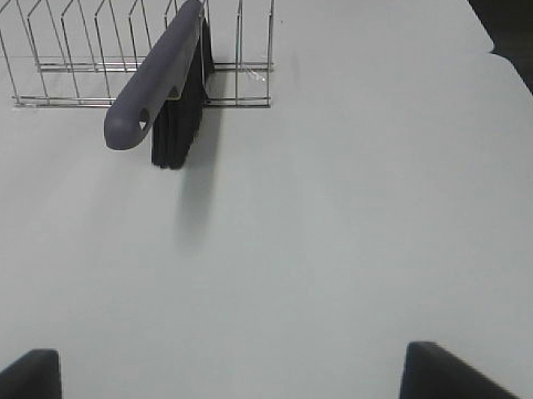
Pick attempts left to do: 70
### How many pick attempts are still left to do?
There are 70 pick attempts left to do.

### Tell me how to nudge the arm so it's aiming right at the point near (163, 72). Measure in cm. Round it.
5 left and 4 up

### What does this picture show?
It shows a pale, mostly empty surface with a metal wire rack and a long dark grey object near the top left.

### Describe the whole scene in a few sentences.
A smooth, pale grey or white surface fills most of the view. Near the top left stands a wire rack, with a long dark grey object with a rounded end and a black part beneath it in front. Dark gripper tips show at the two bottom corners.

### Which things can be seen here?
Wire rack, long dark grey object, pale surface, gripper tips

